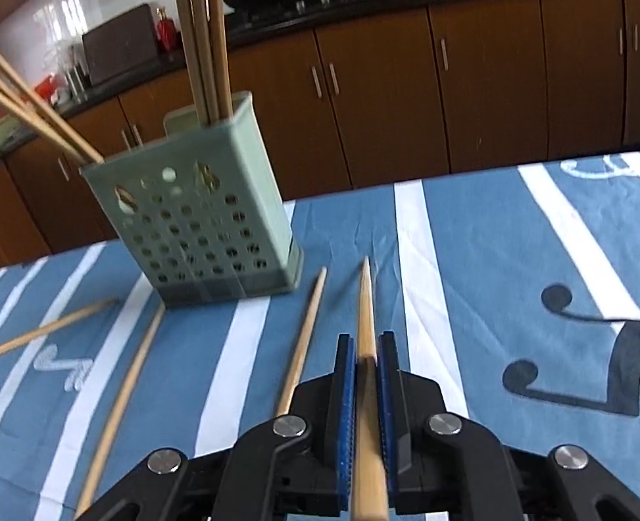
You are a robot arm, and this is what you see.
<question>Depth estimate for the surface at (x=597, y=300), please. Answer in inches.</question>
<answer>Depth: 8.9 inches.</answer>
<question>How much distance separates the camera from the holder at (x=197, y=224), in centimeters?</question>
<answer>I'd say 28.9 centimeters.</answer>
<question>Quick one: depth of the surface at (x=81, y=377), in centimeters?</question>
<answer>I'd estimate 30.3 centimeters.</answer>
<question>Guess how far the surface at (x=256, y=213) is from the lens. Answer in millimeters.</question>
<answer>Depth: 278 millimeters.</answer>
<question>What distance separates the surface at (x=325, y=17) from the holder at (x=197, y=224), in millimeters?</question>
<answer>Somewhere around 1161 millimeters.</answer>
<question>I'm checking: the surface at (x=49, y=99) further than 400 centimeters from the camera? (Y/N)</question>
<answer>N</answer>
